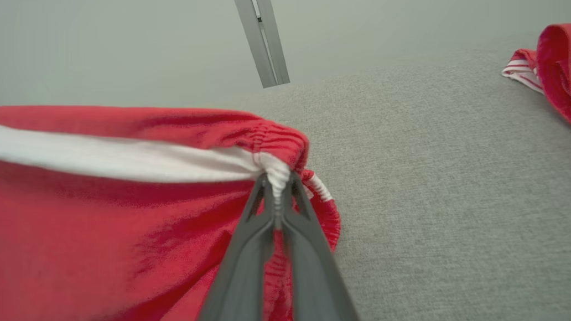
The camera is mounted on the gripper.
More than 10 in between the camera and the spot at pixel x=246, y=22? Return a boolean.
True

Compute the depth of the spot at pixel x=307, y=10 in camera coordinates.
Approximately 0.603 m.

